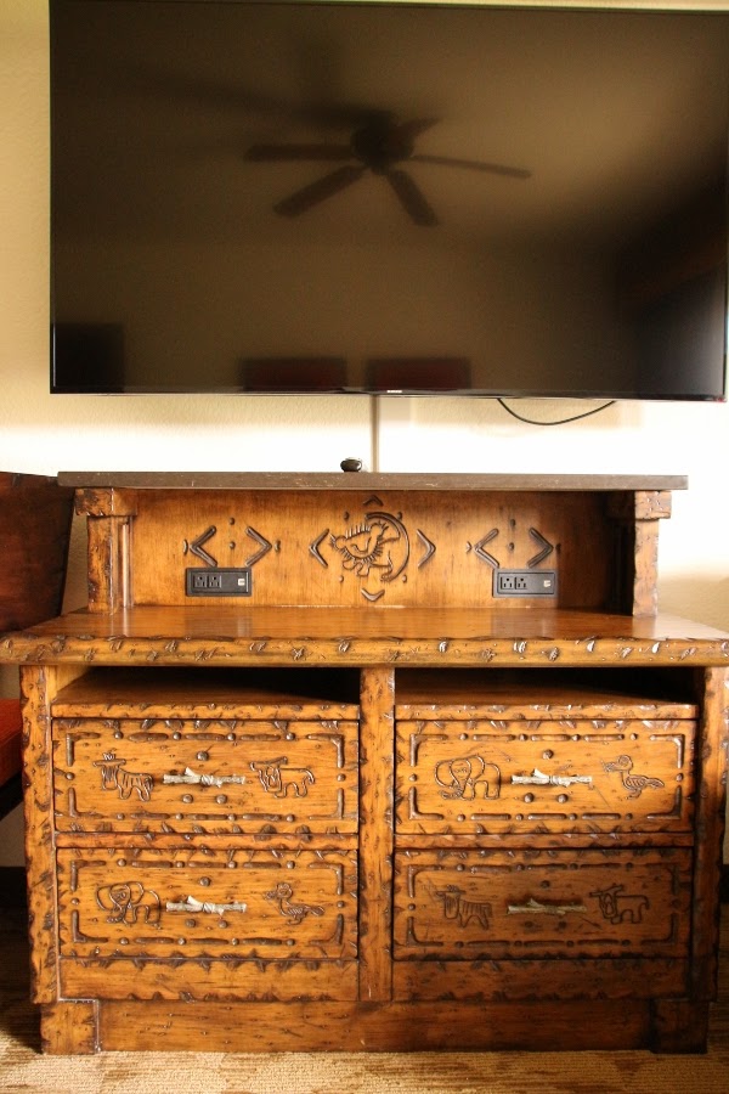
Question: Work out which of the carved drawer panel at (204,774) and the carved wooden panel at (367,545) is closer to the camera.
Answer: The carved drawer panel.

Question: Work out which of point (238,880) and point (552,309) is closer to the camera.
Answer: Point (238,880).

Question: Work out how far the carved wooden panel at (367,545) is from the upper shelf of dresser at (350,481). [metres]
Answer: Around 0.22 meters.

Question: The upper shelf of dresser at (350,481): less than 0.7 meters from camera? Reply YES or NO.
Answer: NO.

Question: how far apart point (552,309) and the carved drawer panel at (204,774)
[metres]
Answer: Around 1.04 meters.

Question: Could you tell me how far apart point (254,930) and point (238,880) really are (metres)?
Answer: Around 0.08 meters.

Question: From the camera, how far is point (254,930) (metres)?
Answer: Around 1.38 meters.

